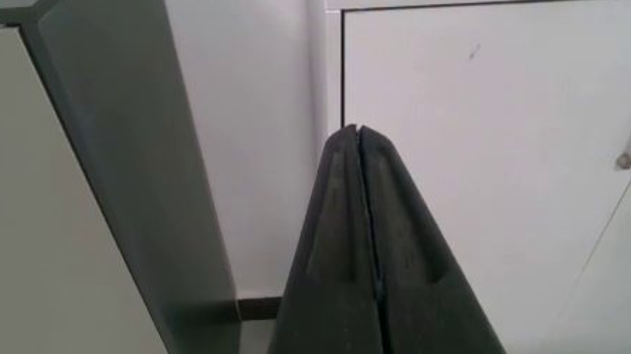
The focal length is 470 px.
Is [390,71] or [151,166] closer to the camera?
[390,71]

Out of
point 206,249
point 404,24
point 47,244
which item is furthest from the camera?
point 206,249

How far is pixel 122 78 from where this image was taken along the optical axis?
1.301 ft

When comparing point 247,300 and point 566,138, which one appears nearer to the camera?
point 566,138

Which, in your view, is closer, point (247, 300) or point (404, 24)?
point (404, 24)

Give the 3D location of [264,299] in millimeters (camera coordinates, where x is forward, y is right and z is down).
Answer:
(876, -95, 229)

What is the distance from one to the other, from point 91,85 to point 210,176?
35.1 cm

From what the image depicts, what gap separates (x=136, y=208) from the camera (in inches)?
16.63

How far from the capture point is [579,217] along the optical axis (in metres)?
0.40

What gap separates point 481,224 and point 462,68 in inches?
6.14

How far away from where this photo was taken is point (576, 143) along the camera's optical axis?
35.5cm

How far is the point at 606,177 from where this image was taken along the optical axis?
0.38 meters

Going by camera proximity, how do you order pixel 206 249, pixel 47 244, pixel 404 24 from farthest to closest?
pixel 206 249 → pixel 47 244 → pixel 404 24

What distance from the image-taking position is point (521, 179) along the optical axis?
374mm

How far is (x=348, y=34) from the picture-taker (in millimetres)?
287

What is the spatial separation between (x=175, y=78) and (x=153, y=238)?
0.640 ft

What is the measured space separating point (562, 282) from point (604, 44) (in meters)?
0.26

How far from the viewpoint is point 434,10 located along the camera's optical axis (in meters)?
0.28

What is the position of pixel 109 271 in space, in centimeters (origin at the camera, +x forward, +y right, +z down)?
(42.3, -18.6, 8.5)

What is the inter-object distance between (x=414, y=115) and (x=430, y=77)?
0.03 metres

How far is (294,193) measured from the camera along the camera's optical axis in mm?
709

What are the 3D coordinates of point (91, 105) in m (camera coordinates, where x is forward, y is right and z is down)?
(0.340, -0.165, -0.053)

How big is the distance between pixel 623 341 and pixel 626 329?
1.44 inches
